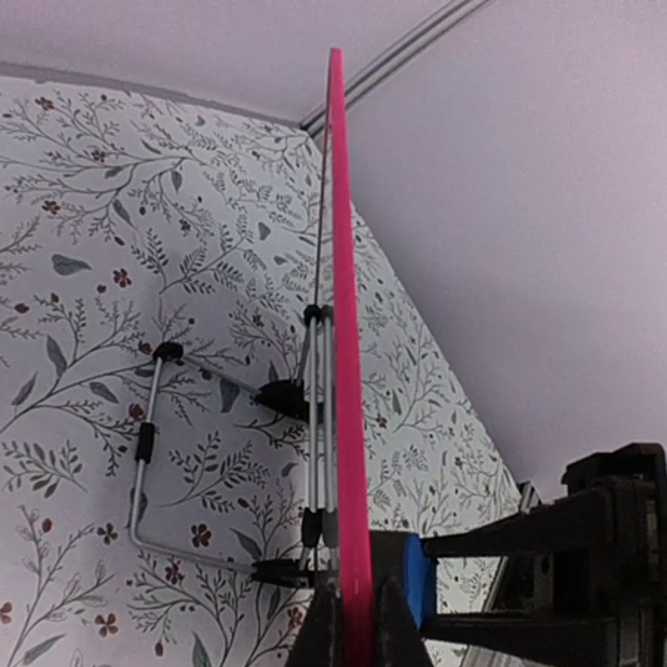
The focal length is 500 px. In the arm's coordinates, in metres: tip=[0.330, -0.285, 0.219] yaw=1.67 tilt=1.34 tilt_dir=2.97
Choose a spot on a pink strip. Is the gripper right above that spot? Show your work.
Pink strip: at (349, 405)
Spot straight below the gripper: (43, 640)
Error right in the image: about -0.009 m (measured in the arm's xy plane; from this camera angle, the point appears right of the landing spot)
Error up in the image: about 0.044 m
Image right, in the arm's axes = (cos(yaw), sin(yaw)) = (cos(1.67), sin(1.67)) = (-0.099, 0.995)
Image up, in the arm's axes = (-sin(yaw), cos(yaw)) = (-0.995, -0.099)
Move = error right * image right + error up * image up = -0.009 * (-0.099, 0.995) + 0.044 * (-0.995, -0.099) = (-0.043, -0.013) m
Goal = tip + move = (0.330, -0.285) + (-0.043, -0.013) = (0.287, -0.298) m
Distance to move = sqrt((-0.043)^2 + (-0.013)^2) = 0.045 m
Lined up (within 0.02 m)? 0.045 >= 0.02, so no
